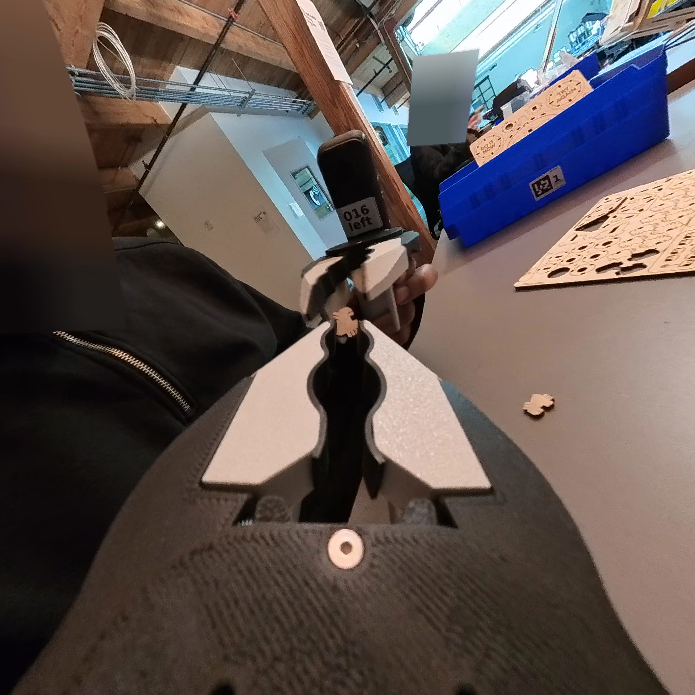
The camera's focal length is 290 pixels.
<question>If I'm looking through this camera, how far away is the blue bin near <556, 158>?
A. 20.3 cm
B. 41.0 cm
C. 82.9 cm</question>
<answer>B. 41.0 cm</answer>
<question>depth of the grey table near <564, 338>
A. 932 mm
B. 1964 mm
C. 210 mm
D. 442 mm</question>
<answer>C. 210 mm</answer>
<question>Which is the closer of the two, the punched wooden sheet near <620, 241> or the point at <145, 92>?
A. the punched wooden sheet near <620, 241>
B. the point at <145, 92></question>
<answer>A. the punched wooden sheet near <620, 241></answer>
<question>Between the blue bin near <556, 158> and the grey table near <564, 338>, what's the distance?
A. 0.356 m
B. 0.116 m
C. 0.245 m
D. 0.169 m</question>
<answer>A. 0.356 m</answer>
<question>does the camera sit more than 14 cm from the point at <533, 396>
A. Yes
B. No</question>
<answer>A. Yes</answer>
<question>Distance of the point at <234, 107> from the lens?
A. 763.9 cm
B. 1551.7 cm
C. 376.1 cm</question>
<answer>C. 376.1 cm</answer>
